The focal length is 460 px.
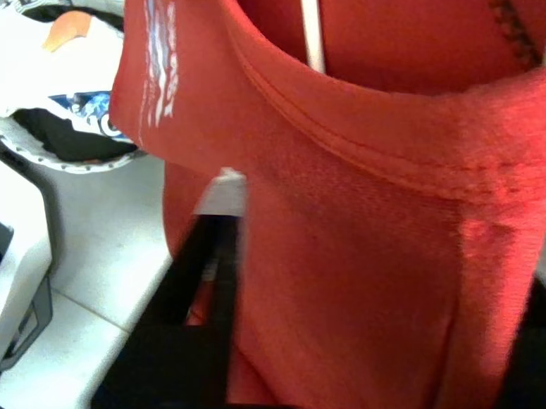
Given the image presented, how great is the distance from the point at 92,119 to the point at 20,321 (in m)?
0.47

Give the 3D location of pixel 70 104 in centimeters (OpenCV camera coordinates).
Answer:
(-39.3, -19.6, 91.7)

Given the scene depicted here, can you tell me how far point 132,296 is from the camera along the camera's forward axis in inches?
50.98

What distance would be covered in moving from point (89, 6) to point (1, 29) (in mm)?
166

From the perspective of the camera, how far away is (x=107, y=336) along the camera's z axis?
1287 mm

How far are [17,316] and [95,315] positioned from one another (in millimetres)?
293

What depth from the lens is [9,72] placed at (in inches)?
35.02

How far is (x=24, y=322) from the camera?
3.336 feet

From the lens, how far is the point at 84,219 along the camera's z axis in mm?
1259

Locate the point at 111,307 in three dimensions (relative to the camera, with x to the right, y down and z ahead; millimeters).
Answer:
(-442, 285, 1287)

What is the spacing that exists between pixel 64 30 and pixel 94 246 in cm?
57.6

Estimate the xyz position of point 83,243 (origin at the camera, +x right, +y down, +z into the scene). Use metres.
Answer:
(-0.508, 0.104, 1.262)

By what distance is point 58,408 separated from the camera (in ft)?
4.18

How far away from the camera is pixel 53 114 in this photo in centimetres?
93.2

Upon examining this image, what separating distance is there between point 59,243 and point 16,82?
0.50m

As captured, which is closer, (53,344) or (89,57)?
(89,57)

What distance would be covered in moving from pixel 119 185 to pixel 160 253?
218mm

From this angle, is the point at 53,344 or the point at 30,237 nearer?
the point at 30,237

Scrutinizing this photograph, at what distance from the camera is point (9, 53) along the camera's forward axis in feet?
2.94

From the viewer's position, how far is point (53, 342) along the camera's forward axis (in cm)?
126.2
